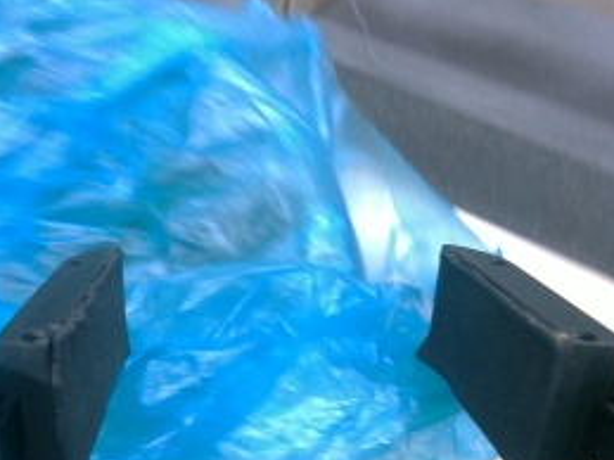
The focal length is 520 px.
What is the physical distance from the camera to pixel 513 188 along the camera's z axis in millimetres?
1407

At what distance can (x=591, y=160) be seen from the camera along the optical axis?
1.515 m

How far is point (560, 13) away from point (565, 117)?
61.3 centimetres

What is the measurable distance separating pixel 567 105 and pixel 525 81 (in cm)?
14.3

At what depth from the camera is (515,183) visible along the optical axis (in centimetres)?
142.1

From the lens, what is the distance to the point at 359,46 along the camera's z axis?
172.7 centimetres

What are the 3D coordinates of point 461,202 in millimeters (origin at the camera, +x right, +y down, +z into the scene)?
(374, -67, 1351)

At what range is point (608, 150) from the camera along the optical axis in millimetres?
1553

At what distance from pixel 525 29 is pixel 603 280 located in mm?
1748

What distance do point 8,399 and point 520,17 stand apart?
2.193 m

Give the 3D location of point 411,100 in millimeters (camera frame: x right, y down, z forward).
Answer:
(298, -379, 1585)

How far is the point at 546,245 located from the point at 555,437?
52.54 inches

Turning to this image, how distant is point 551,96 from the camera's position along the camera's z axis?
1684 mm

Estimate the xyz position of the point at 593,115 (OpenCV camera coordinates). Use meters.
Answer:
(0.825, -0.335, 1.646)

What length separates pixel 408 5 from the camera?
1926 mm

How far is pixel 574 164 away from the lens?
149.8cm

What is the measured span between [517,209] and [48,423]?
1.411m

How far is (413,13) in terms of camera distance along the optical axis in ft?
6.230
